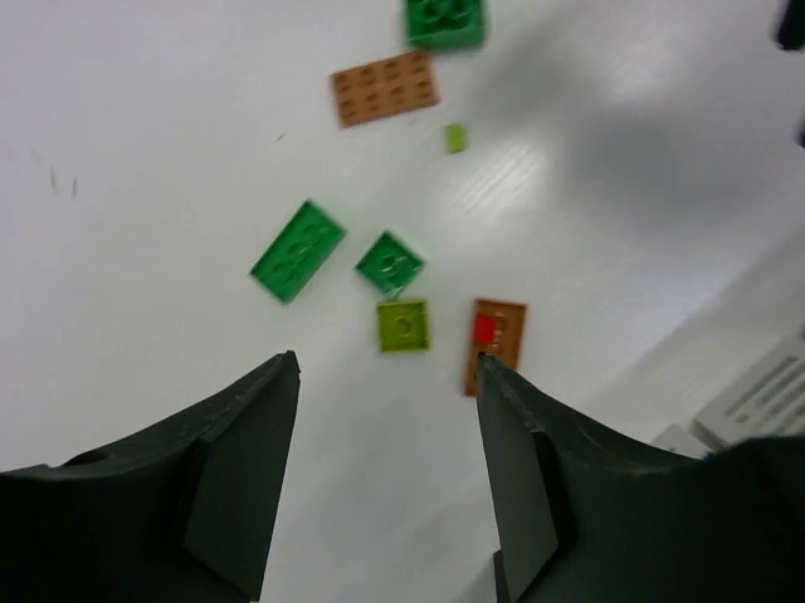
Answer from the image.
1. Tell me if the orange-brown lego near (398, 84) would slide into a 0.5 inches opening without touching the sides.
No
2. How long is the orange-brown lego near (398, 84), measured along its longest visible side?
~2.4 inches
